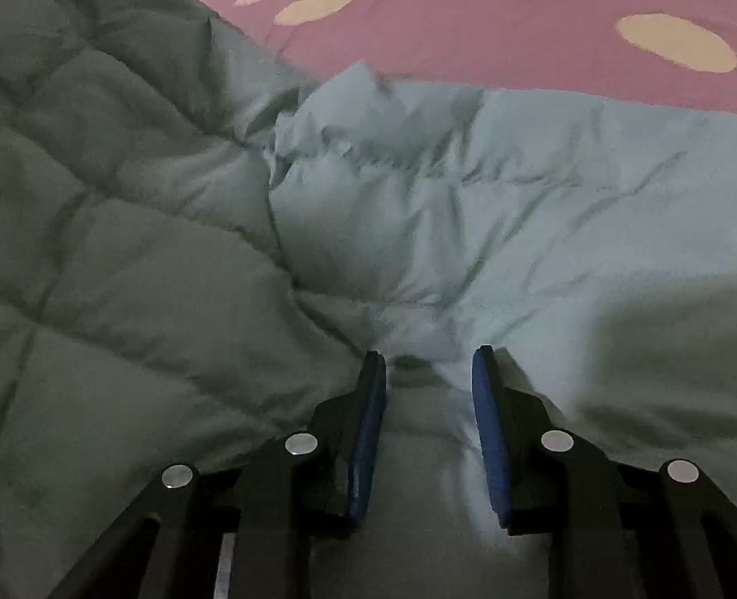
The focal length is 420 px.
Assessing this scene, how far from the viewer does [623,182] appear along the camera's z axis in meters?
0.127

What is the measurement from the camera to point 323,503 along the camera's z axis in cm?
7.0

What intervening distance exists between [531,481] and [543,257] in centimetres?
8.0

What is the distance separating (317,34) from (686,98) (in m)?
0.329

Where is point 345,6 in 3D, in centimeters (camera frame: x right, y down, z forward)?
(-3.5, -31.1, 37.1)

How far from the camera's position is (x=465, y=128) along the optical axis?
157 millimetres

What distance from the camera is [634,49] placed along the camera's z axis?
21.7 cm

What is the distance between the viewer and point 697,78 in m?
0.187

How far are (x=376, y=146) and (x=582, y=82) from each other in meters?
0.157

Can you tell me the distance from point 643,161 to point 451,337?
0.327ft

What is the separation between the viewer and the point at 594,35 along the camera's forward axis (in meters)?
0.236

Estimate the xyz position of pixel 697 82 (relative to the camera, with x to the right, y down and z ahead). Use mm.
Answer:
(214, -141, 185)

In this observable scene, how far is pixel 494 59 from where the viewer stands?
0.249 meters

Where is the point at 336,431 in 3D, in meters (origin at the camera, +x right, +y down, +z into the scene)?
(-0.008, 0.029, 0.089)

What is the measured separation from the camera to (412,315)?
134 millimetres

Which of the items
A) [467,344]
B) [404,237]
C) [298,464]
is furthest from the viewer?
[404,237]

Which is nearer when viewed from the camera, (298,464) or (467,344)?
(298,464)

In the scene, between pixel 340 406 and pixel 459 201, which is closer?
pixel 340 406

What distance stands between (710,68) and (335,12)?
36.2cm

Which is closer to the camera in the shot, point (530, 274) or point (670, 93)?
point (530, 274)

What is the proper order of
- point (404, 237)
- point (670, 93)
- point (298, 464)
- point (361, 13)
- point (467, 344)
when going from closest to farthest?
point (298, 464), point (467, 344), point (404, 237), point (670, 93), point (361, 13)

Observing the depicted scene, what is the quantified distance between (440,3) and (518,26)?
0.096 metres

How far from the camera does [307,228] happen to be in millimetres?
155
